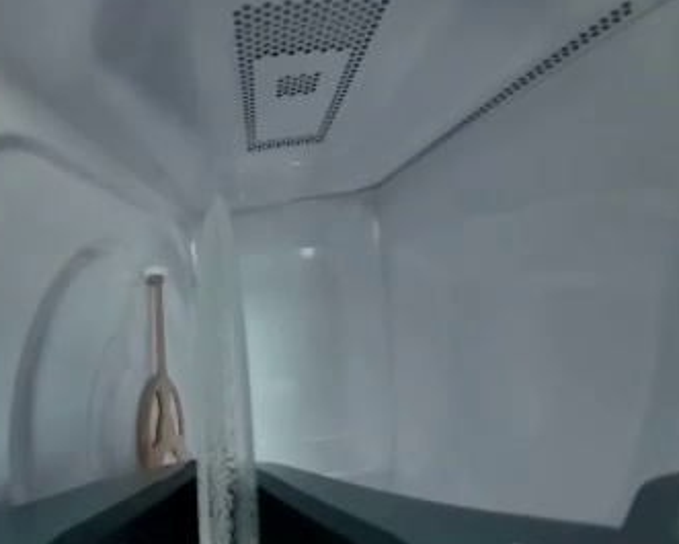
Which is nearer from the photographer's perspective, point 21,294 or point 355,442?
point 21,294

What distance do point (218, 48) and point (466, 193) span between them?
14.5cm

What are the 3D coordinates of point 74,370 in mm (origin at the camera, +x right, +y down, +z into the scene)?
(-86, 32, 74)

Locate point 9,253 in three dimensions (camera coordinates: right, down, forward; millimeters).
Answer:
(-79, -8, 49)

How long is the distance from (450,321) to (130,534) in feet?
0.682

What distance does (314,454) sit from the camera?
0.286m

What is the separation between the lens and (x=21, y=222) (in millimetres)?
54

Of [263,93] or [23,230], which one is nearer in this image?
[23,230]

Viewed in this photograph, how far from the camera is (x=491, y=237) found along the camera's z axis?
17.1 cm

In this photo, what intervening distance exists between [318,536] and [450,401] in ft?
0.565

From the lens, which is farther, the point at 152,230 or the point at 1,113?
the point at 152,230

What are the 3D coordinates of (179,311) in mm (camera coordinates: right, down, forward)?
(-113, 27, 201)

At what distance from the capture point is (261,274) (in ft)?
0.922

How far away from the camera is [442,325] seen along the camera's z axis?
0.222 m

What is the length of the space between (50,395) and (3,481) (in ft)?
0.099

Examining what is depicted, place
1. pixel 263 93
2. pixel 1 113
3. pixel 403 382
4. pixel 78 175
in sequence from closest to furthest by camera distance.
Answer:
pixel 1 113
pixel 78 175
pixel 263 93
pixel 403 382

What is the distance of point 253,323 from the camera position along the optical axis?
0.920 ft

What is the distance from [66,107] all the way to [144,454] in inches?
5.96

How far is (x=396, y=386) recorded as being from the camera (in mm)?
283

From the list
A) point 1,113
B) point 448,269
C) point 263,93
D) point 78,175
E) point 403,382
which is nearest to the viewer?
point 1,113

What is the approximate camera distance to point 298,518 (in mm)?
68

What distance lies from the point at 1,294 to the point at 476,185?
20.7cm

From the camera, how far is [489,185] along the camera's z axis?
16.5 centimetres
